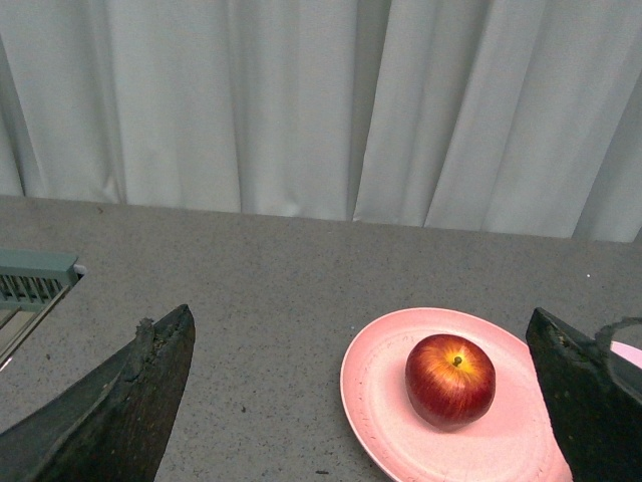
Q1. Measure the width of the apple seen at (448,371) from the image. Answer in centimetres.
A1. 7.8 centimetres wide.

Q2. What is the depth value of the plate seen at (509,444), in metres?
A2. Approximately 0.371 metres.

